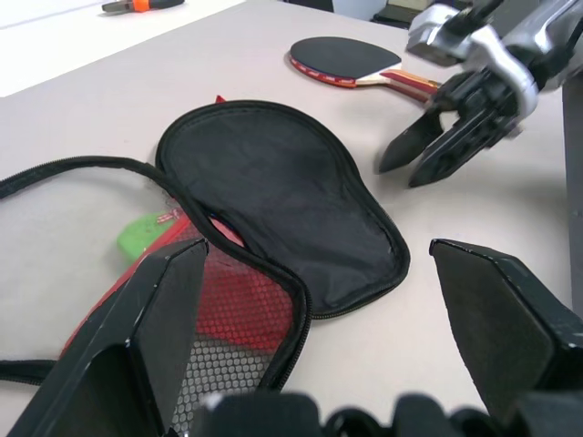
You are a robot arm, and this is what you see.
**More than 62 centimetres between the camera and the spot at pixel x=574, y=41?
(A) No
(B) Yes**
A

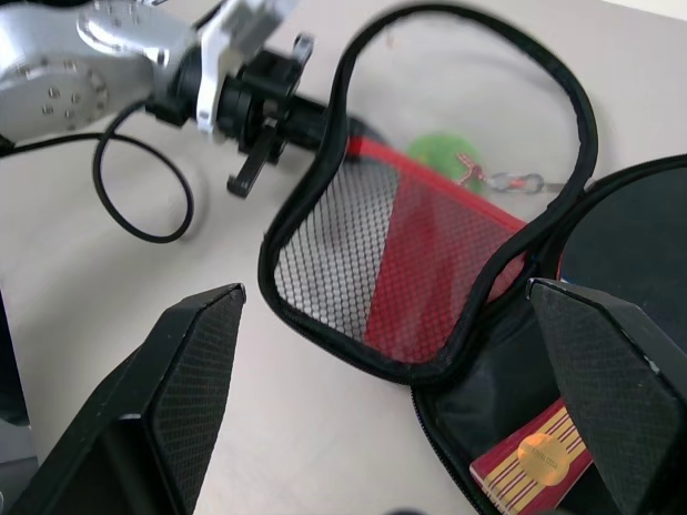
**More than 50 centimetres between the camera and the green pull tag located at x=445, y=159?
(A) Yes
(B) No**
B

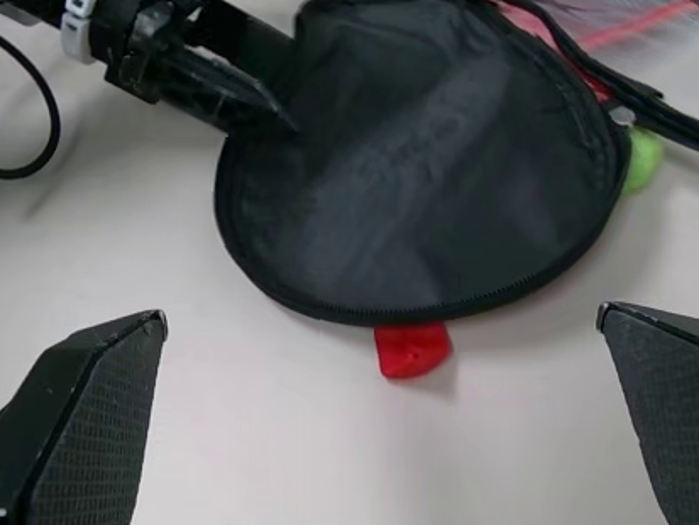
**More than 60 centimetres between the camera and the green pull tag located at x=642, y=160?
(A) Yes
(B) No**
B

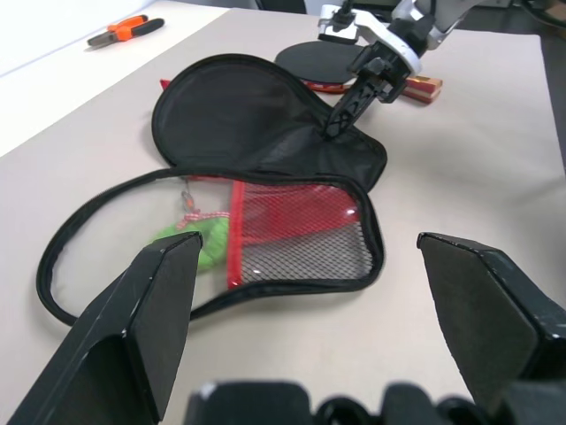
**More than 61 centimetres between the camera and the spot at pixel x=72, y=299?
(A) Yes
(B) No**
B

